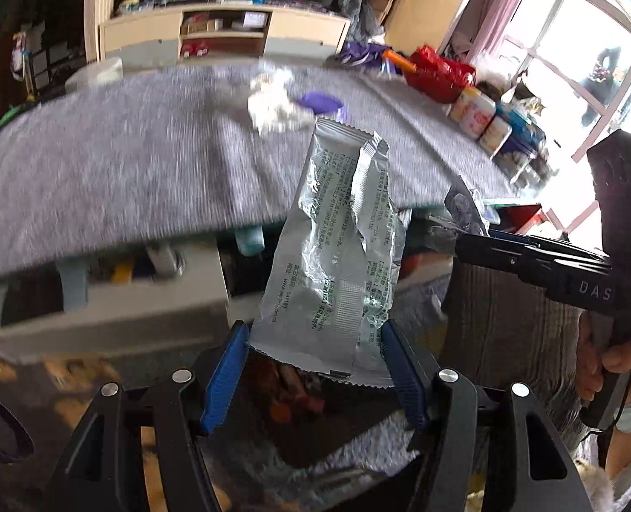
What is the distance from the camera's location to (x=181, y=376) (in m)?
0.070

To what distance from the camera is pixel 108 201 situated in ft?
0.551

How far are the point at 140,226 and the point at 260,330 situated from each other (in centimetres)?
13.3

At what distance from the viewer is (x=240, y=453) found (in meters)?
0.374

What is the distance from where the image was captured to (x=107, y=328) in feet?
0.888

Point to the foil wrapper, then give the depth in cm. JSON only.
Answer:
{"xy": [337, 257], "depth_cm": 11.9}

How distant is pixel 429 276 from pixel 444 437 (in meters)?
0.691

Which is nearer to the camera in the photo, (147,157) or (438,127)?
(147,157)

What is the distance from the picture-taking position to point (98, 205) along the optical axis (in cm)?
16.3

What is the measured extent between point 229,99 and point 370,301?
0.324m

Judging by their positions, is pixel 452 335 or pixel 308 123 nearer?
pixel 308 123

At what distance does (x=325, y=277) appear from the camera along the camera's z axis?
116 mm

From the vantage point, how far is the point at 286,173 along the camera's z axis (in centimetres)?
23.2

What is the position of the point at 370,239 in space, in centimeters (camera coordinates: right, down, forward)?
(2.6, -0.8, 12.4)

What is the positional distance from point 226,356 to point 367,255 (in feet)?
0.252

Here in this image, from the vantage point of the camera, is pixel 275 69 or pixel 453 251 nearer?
pixel 453 251

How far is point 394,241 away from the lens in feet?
0.424

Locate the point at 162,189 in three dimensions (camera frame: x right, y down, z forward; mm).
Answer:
(-128, -56, 189)
